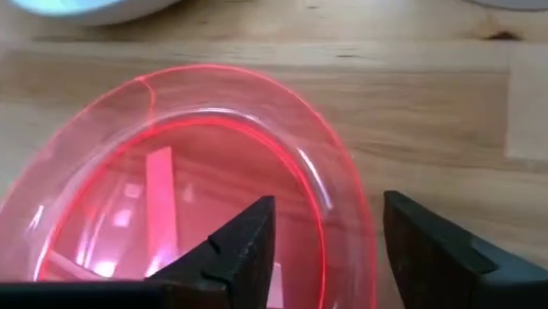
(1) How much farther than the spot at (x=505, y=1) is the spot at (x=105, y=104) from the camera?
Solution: around 66 mm
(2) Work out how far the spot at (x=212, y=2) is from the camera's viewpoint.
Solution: around 188 mm
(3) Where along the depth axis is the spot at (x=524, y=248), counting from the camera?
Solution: around 101 mm
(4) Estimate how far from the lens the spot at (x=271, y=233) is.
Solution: around 93 mm
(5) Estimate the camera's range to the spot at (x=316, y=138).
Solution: around 137 mm
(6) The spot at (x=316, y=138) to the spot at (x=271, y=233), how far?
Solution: around 55 mm
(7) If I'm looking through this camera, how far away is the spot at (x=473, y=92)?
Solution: around 123 mm
